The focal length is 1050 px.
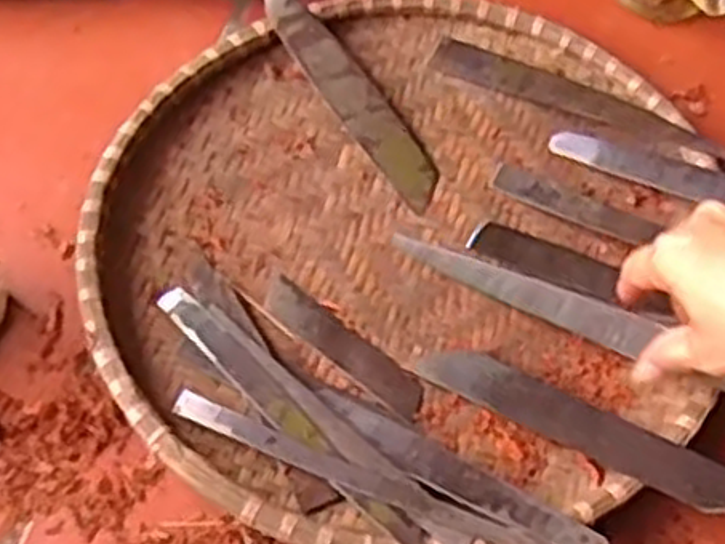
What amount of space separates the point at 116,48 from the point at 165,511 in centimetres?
29.9

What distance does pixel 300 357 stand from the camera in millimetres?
542

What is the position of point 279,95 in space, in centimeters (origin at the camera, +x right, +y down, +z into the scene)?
(-4.9, -10.5, 63.1)

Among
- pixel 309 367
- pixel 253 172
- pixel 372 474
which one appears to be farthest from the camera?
pixel 253 172

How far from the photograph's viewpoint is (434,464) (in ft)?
1.613

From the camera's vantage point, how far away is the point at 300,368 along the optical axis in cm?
53.5

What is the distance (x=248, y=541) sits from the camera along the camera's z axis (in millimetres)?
497

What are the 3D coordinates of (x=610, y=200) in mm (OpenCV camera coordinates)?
(142, -41, 594)

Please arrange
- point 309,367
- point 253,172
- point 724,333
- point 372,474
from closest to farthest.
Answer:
point 724,333, point 372,474, point 309,367, point 253,172

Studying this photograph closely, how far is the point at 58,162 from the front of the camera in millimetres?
617

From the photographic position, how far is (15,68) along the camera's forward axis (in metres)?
0.656

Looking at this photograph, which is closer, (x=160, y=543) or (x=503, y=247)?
(x=160, y=543)

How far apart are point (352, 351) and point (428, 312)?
46mm

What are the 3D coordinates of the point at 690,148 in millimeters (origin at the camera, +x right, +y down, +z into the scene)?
(186, -70, 586)

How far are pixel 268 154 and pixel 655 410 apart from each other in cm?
25.9

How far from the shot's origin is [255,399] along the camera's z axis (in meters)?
0.515

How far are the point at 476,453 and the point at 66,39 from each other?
36.3 cm

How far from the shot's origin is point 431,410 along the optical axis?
20.80 inches

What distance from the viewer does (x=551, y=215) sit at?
0.581 m

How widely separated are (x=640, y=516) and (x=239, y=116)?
31.7 cm

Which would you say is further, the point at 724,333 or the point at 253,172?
the point at 253,172

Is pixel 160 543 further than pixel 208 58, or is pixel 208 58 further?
pixel 208 58

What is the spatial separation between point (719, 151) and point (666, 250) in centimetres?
16.1
